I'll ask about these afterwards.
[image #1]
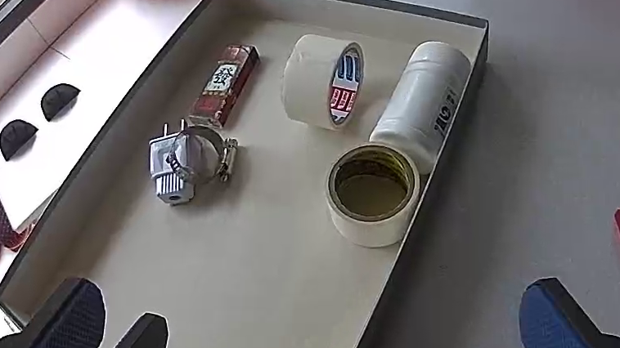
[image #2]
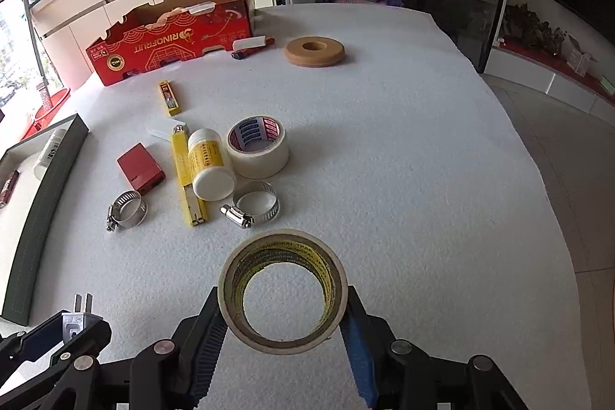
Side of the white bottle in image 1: right.
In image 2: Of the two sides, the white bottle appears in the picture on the left.
